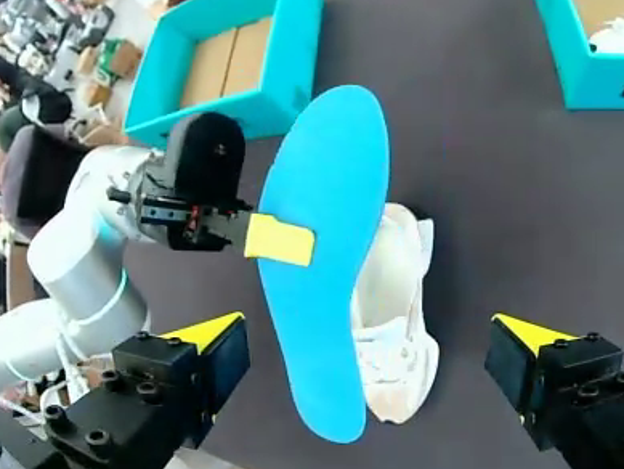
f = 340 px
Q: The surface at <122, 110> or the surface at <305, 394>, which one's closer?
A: The surface at <305, 394>
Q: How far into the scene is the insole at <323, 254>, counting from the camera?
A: About 20.0 centimeters
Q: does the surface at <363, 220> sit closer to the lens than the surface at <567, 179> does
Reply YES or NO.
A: YES
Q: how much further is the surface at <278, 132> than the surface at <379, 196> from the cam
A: About 37.0 centimeters
